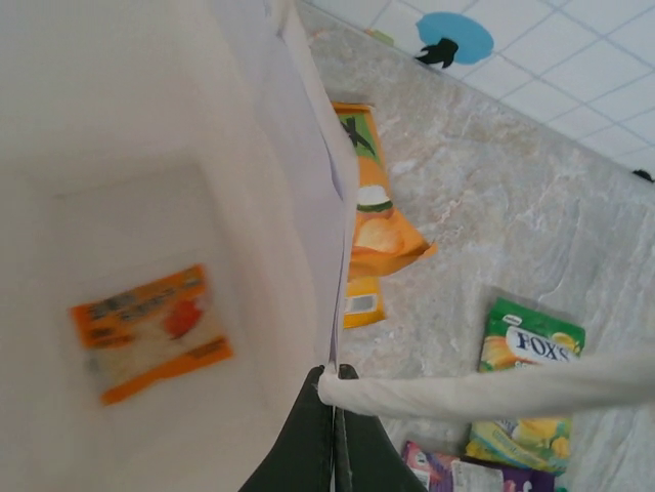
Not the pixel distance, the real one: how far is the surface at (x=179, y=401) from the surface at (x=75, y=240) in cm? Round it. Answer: 14
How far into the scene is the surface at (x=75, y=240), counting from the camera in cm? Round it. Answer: 28
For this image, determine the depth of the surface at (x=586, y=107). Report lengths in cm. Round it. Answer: 49
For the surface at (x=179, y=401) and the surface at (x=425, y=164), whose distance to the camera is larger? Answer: surface at (x=425, y=164)
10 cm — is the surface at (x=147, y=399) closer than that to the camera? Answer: No.
